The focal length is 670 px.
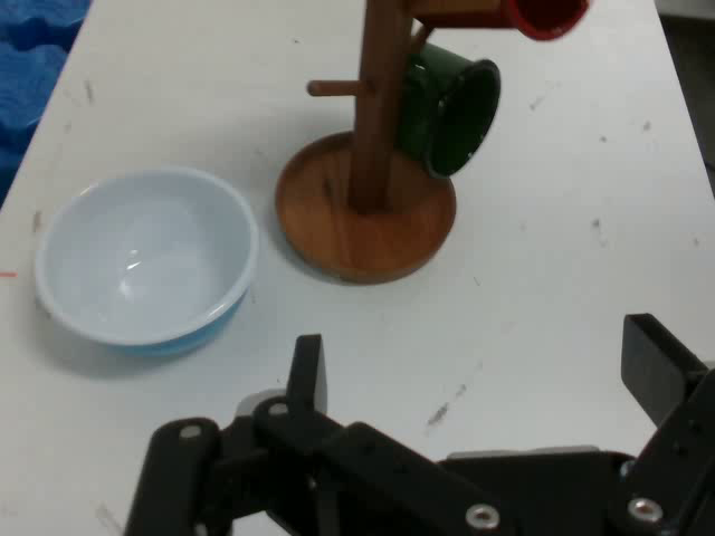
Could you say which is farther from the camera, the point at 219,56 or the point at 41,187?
the point at 219,56

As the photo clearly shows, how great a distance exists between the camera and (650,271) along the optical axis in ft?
1.79

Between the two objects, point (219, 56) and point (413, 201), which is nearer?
point (413, 201)

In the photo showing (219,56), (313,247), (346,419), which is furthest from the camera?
(219,56)

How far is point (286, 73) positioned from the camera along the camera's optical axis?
65.3cm

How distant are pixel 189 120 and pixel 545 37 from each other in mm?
350

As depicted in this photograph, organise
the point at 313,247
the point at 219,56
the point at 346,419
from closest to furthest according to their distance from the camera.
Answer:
the point at 346,419 < the point at 313,247 < the point at 219,56

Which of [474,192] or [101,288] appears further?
[474,192]

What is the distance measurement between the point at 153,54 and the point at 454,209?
34.0 cm

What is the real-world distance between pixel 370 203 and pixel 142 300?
0.19 metres

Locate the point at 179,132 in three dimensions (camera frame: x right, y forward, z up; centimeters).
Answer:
(-16.0, 60.6, 12.1)

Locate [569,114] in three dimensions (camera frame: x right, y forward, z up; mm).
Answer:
(196, 633, 143)

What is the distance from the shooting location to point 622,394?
489 millimetres

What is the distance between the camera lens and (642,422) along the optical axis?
0.48 meters

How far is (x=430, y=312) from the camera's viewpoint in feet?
1.70

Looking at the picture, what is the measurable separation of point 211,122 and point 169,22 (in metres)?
0.15

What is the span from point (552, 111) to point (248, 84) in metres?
0.29

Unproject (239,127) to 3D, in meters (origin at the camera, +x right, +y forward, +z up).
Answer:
(-0.107, 0.612, 0.126)

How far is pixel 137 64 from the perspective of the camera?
0.65 m

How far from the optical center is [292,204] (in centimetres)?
54.2

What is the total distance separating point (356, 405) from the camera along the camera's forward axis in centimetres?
47.7

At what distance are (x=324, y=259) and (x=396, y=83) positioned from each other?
0.15 m

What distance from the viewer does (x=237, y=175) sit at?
1.906ft
